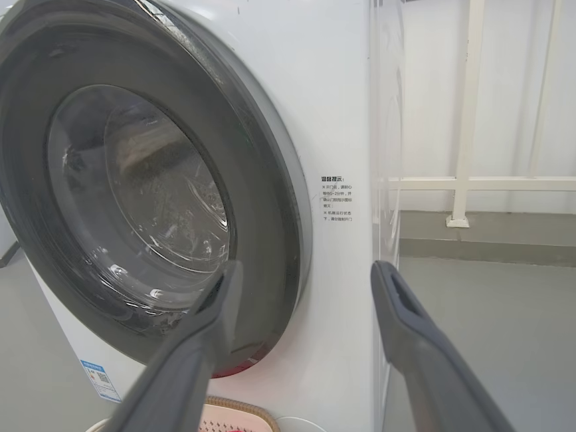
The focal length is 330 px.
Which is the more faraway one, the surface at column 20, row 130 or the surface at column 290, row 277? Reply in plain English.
Between the surface at column 20, row 130 and the surface at column 290, row 277, the one lying at greater depth is the surface at column 20, row 130.
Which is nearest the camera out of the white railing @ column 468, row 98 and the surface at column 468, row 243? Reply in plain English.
Between the surface at column 468, row 243 and the white railing @ column 468, row 98, the nearer to the camera turns out to be the white railing @ column 468, row 98.
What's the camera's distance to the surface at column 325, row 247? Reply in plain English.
From the viewpoint of this photo, the surface at column 325, row 247 is 12.7 in away.
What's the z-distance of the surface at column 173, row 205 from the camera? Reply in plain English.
The image puts the surface at column 173, row 205 at a depth of 16.9 in.
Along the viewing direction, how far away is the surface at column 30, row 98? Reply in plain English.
The camera sees the surface at column 30, row 98 at a depth of 14.2 in.
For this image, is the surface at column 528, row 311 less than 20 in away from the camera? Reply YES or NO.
NO
